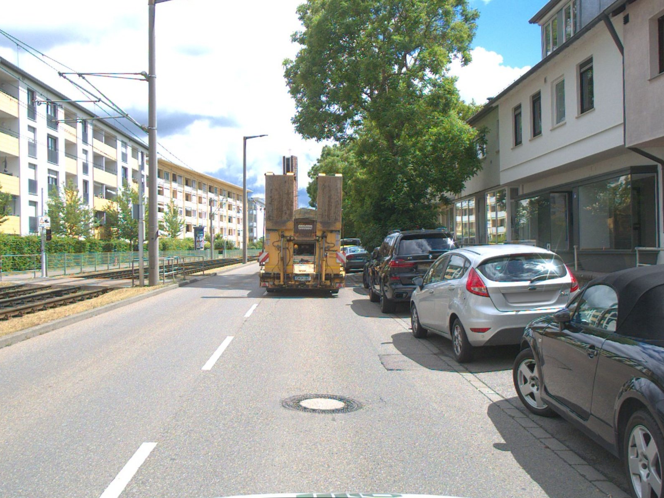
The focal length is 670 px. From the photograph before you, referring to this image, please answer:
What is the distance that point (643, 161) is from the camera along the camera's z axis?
56.7 feet

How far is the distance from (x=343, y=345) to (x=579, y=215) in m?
13.5

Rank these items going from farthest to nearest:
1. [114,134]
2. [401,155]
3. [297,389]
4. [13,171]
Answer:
[114,134] → [13,171] → [401,155] → [297,389]

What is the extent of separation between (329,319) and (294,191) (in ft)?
20.2

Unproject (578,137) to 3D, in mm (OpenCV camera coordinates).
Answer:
(6928, -2985, 19033)

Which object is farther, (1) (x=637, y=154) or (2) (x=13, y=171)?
(2) (x=13, y=171)

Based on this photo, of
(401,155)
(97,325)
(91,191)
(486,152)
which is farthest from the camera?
(91,191)

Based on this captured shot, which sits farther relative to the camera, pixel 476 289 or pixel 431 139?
pixel 431 139

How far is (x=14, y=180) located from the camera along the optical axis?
156ft

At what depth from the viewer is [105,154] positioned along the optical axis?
6843 centimetres

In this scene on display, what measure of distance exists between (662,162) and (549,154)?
5112 mm

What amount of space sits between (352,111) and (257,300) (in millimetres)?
13253

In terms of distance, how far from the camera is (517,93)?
24067 mm

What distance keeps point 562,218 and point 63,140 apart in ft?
148

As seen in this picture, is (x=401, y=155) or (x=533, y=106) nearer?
(x=533, y=106)

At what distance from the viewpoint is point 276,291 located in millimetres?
21345

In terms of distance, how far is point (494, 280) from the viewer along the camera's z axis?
8477mm

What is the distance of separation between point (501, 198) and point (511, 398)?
1019 inches

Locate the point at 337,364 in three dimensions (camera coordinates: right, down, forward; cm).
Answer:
(7, 142, 862)

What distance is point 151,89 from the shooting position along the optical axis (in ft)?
75.3

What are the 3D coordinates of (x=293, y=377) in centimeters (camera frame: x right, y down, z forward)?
(-46, 144, 785)

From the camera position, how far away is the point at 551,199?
25470 millimetres

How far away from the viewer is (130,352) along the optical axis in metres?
9.46
